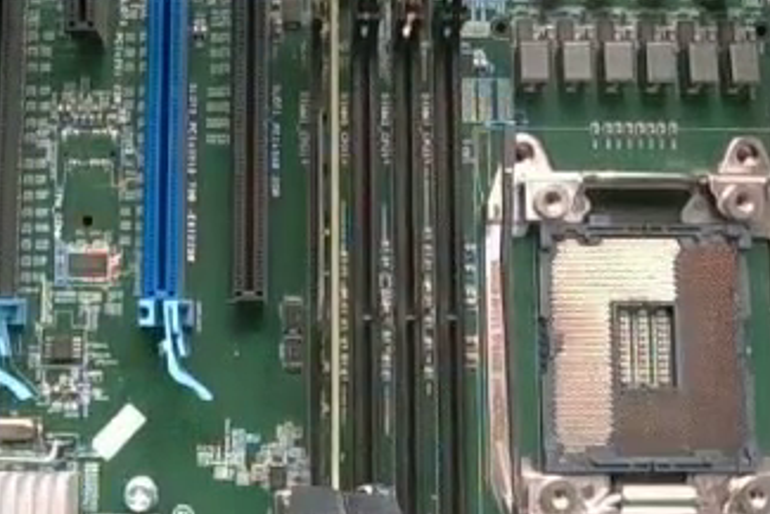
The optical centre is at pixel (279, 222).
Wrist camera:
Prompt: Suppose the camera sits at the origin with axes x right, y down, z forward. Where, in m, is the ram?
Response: 0.013, 0.004, 0.226

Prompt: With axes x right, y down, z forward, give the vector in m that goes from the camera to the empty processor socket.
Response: 0.087, 0.026, 0.225

